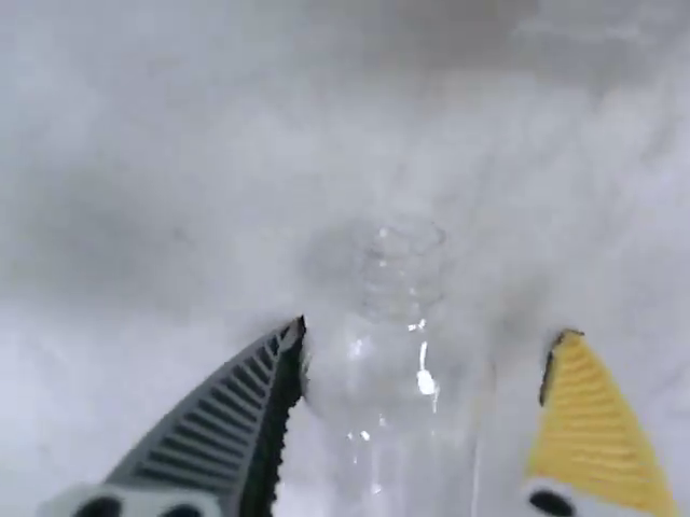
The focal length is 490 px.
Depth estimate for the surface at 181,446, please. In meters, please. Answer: 0.086
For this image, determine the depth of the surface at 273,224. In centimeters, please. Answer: 11.3
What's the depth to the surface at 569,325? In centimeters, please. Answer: 12.9
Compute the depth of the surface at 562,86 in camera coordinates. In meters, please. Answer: 0.100
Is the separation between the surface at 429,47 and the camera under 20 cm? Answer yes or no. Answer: yes
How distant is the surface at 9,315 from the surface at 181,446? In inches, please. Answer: 2.9
